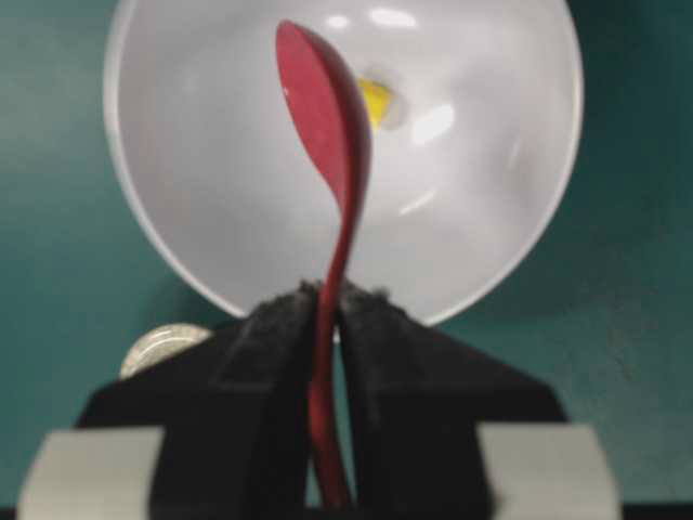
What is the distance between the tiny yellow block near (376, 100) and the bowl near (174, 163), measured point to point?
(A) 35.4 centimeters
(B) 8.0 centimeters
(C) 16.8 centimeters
(B)
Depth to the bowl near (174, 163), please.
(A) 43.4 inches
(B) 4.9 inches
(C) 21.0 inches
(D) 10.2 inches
(D)
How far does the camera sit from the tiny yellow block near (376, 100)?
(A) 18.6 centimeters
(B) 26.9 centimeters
(B)
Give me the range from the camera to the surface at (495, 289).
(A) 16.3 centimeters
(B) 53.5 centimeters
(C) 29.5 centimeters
(C)
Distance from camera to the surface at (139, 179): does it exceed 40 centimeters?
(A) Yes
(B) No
(B)
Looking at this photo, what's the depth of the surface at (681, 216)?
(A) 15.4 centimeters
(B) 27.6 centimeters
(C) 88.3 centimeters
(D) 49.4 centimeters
(B)
